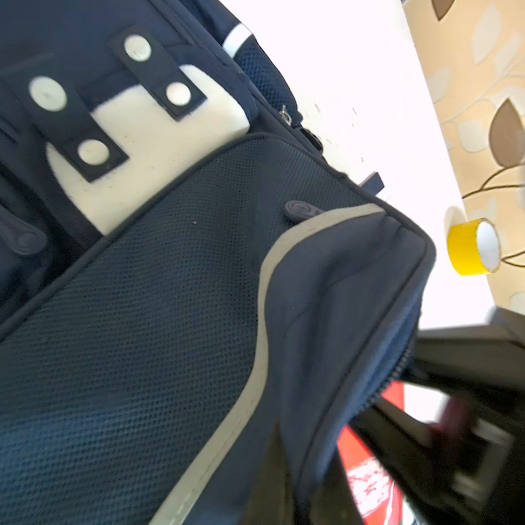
Input: How wide is the yellow tape roll seen at (474,246), so I know how far to open the claw?
a. 16.0 cm
b. 9.1 cm
c. 28.0 cm
Output: b. 9.1 cm
Input: what is distance of the yellow tape roll seen at (474,246) to the camera
a. 83.5 cm
b. 47.9 cm
Output: b. 47.9 cm
